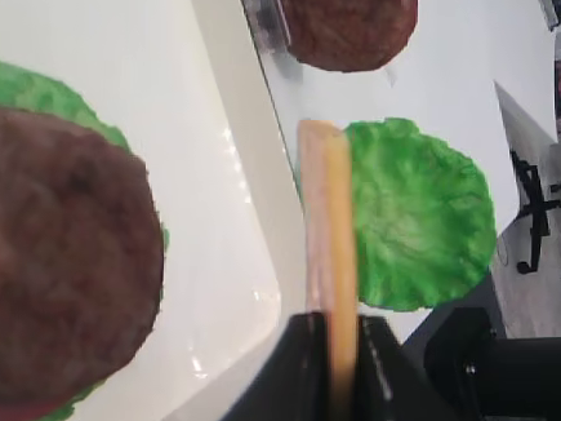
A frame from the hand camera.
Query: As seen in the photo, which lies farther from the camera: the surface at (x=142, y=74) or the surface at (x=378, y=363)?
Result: My answer is the surface at (x=142, y=74).
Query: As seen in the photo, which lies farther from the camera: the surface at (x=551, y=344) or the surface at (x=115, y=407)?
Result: My answer is the surface at (x=551, y=344).
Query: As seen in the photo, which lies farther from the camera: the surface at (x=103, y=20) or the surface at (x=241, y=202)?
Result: My answer is the surface at (x=241, y=202).
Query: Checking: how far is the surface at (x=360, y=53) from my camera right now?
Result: Roughly 0.332 m.
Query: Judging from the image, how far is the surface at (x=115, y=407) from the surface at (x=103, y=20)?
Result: About 0.158 m apart.
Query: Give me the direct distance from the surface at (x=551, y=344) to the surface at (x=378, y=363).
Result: 0.441 m or so.
